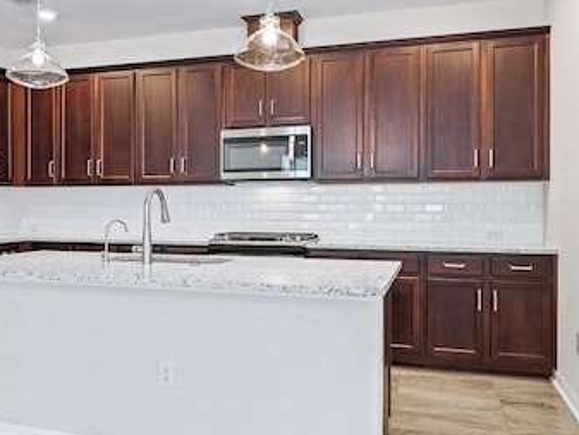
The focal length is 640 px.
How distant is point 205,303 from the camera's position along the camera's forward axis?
8.96ft

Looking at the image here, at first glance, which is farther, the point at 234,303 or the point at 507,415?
the point at 507,415

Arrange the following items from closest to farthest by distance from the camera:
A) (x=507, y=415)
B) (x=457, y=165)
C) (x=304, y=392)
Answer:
(x=304, y=392) → (x=507, y=415) → (x=457, y=165)

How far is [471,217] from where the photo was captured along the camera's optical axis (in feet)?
16.9

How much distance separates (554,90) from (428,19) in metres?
1.10

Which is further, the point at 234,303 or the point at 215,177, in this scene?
the point at 215,177

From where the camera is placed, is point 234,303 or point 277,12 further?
point 277,12

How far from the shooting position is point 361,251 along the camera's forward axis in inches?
187

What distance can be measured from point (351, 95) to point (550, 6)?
1.44m

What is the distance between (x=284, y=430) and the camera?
266cm

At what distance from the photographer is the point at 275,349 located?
2.66 m

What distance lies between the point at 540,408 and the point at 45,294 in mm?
2840

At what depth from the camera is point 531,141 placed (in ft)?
15.6

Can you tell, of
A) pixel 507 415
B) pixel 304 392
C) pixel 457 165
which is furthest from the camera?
pixel 457 165

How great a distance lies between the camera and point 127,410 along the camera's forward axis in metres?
2.84

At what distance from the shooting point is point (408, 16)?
508 centimetres

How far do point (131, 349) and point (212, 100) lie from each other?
289cm

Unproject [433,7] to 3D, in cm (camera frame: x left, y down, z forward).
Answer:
(-108, -160, 504)

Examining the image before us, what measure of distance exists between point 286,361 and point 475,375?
2382 millimetres

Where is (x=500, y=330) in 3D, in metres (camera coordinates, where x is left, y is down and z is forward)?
(-1.40, 0.76, 4.59)

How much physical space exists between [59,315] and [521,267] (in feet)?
10.1

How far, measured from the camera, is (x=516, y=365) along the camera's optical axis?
15.0 ft

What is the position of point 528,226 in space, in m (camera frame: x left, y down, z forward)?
(-1.75, 0.06, 5.06)
